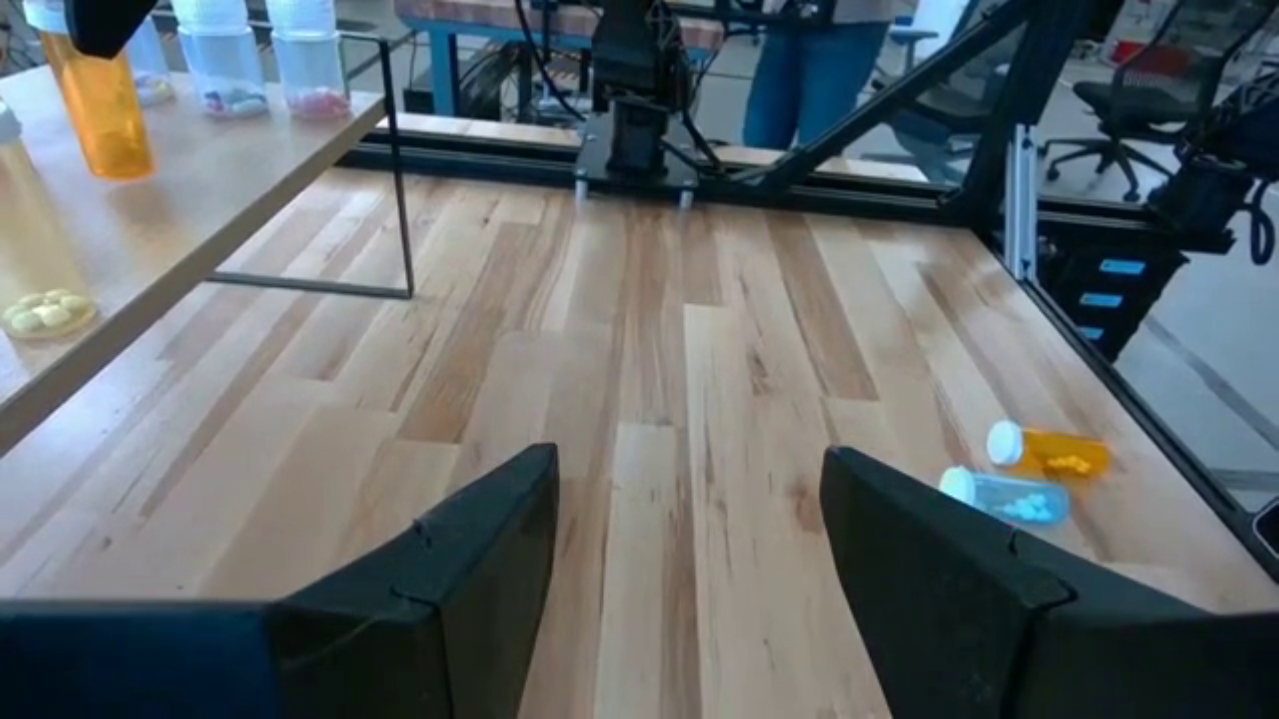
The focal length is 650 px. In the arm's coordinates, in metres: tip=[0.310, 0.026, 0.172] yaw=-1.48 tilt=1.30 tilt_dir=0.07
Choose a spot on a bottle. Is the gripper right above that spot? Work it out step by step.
Bottle: at (94, 80)
Going straight down, the gripper lands: below the image
Error right in the image: about -0.218 m
Error up in the image: about 0.177 m
Image right, in the arm's axes = (cos(yaw), sin(yaw)) = (cos(-1.48), sin(-1.48)) = (0.091, -0.996)
Image up, in the arm's axes = (-sin(yaw), cos(yaw)) = (0.996, 0.091)
Move = error right * image right + error up * image up = -0.218 * (0.091, -0.996) + 0.177 * (0.996, 0.091) = (0.156, 0.233) m
New position = tip + move = (0.310, 0.026) + (0.156, 0.233) = (0.466, 0.259) m
Distance to move = sqrt(0.156^2 + 0.233^2) = 0.280 m
Lined up (within 0.02 m)? 0.280 >= 0.02, so no
